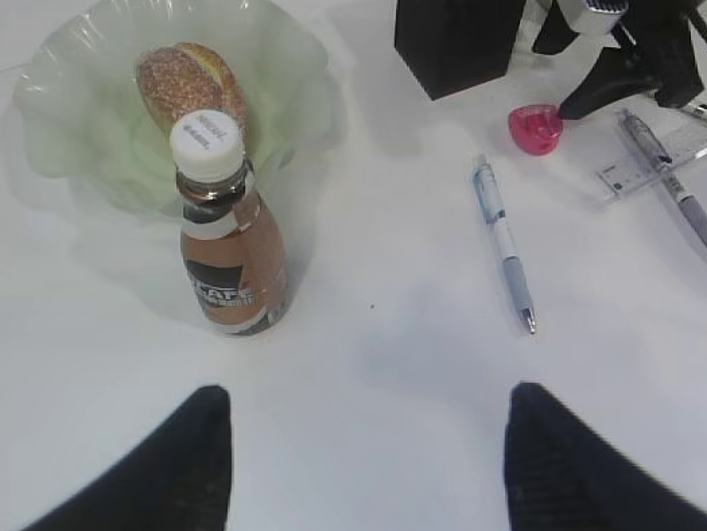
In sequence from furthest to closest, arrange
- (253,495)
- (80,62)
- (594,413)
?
(80,62)
(594,413)
(253,495)

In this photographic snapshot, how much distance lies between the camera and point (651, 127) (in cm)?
53.1

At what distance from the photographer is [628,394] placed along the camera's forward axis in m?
0.41

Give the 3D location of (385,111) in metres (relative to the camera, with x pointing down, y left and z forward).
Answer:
(-0.125, -0.026, 0.533)

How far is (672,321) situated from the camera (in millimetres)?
442

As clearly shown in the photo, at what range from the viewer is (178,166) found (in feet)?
1.00

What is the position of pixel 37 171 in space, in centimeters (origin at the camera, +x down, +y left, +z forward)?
(-6.0, 20.3, 42.9)

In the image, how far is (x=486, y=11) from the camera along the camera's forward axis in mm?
481

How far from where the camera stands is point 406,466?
389 mm

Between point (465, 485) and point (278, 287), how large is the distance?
0.16 meters

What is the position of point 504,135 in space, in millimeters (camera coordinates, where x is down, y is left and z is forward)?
(-103, -119, 523)

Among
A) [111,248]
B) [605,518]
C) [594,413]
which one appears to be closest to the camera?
[605,518]

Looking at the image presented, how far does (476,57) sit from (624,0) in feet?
0.47

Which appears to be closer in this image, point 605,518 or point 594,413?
point 605,518

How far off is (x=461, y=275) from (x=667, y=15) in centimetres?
20.0

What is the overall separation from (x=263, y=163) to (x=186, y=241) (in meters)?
0.13

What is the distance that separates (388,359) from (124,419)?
6.46 inches

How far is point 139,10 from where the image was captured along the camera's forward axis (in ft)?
1.68

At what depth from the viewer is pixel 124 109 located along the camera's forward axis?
51.8cm

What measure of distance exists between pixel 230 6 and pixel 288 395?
1.006 feet

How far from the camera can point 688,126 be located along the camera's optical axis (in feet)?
1.74

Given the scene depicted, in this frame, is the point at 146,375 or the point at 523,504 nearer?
the point at 523,504
